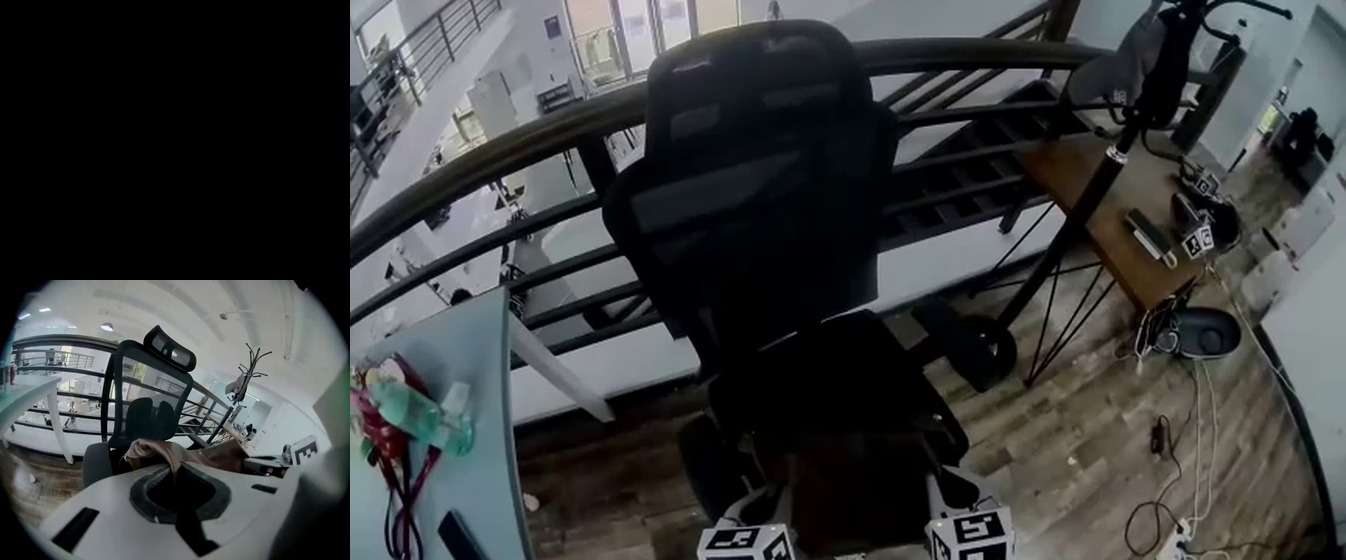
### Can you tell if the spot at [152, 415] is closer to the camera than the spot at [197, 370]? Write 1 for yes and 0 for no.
1

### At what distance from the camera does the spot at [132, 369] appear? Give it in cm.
Around 30.9 cm.

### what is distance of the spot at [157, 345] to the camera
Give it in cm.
Around 32.2 cm.

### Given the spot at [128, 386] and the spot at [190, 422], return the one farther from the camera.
The spot at [190, 422].

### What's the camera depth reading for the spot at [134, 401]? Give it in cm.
Around 36.2 cm.

